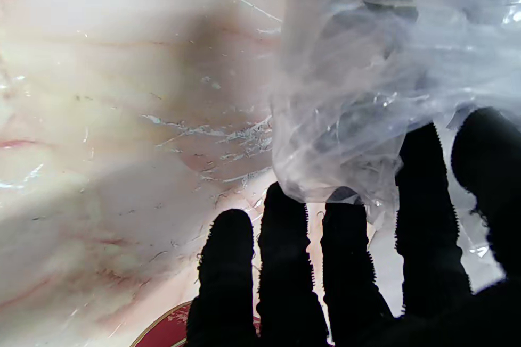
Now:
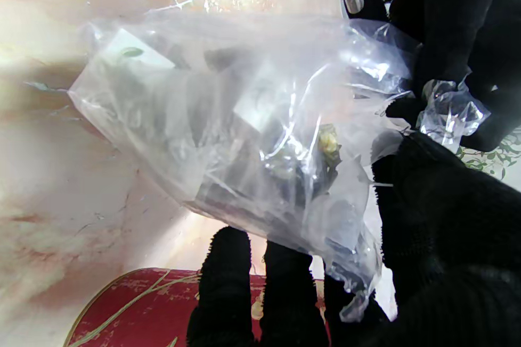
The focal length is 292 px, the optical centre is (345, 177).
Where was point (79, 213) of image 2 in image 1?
[158, 239]
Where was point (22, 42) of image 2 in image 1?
[150, 81]
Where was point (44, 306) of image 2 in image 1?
[107, 328]
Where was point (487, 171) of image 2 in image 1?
out of view
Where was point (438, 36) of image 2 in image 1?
moved
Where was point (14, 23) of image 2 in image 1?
[148, 63]
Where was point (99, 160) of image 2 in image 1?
[187, 190]
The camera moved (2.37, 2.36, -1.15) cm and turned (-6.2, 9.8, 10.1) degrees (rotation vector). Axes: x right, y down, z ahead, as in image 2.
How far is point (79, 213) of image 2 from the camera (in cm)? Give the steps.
In image 1: (158, 239)
Lens distortion: too large to triangulate
Estimated depth ~ 19.1 cm
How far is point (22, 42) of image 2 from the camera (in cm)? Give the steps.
In image 1: (150, 81)
Lens distortion: too large to triangulate
Estimated depth ~ 16.3 cm
